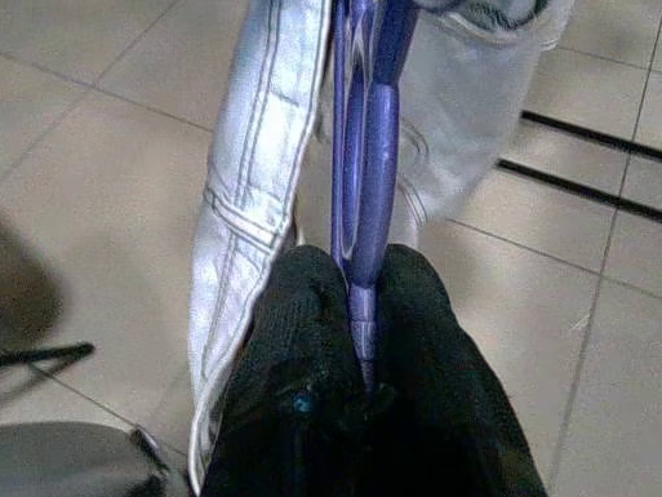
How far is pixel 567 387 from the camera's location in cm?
76.5

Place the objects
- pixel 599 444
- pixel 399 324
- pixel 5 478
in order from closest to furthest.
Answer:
1. pixel 399 324
2. pixel 5 478
3. pixel 599 444

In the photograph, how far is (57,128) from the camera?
1.020m

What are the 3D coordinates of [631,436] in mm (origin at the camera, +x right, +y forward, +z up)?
(407, 731, -255)

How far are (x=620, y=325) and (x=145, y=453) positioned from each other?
69.9 cm

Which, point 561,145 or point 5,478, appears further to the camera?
point 561,145

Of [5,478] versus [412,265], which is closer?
[412,265]

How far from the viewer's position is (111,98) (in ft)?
3.457

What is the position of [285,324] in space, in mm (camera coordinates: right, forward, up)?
(-6, 68, -10)

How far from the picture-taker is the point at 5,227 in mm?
915

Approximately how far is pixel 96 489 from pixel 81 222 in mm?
638

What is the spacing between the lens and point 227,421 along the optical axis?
0.204 ft

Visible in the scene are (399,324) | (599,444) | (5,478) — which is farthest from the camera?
(599,444)

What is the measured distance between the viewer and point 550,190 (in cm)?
91.9

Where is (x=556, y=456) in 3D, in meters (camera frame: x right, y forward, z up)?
(0.303, 0.720, -0.279)

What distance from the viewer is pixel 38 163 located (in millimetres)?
980

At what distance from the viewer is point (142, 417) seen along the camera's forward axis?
0.762 m

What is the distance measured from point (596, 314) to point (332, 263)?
845 mm

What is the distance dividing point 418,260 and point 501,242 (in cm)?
83.4

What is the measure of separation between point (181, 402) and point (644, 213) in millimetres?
808

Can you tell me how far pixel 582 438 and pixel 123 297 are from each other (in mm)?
715

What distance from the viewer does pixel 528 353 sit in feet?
2.591

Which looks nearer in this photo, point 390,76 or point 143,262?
point 390,76
